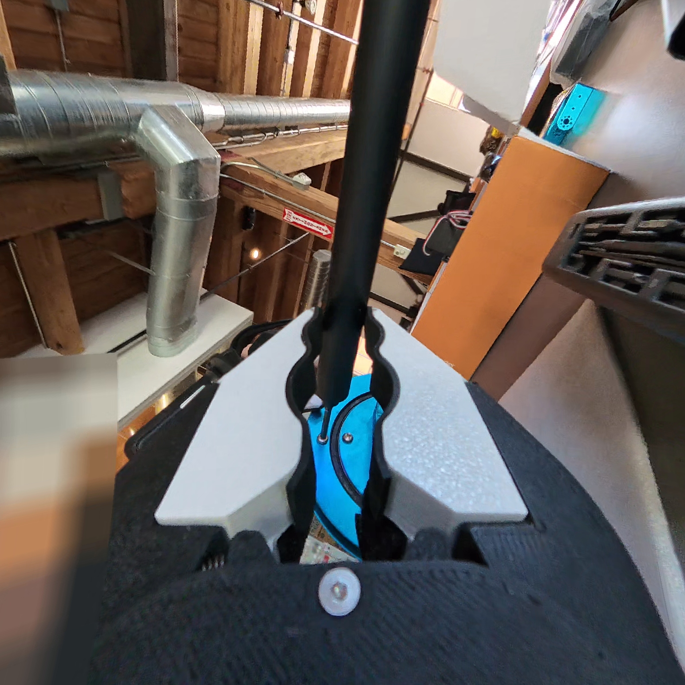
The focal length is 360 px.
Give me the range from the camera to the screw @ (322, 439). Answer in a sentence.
The distance between the lens and the screw @ (322, 439) is 8in.
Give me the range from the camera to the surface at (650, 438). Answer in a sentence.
The distance between the lens and the surface at (650, 438) is 5in.
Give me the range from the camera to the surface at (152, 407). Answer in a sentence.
The distance between the lens and the surface at (152, 407) is 132in.
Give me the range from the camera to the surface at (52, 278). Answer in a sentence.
The distance between the lens and the surface at (52, 278) is 101in.
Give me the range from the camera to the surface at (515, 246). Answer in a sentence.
The distance between the lens and the surface at (515, 246) is 13in.
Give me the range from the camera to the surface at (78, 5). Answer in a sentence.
The distance between the lens and the surface at (78, 5) is 88in.
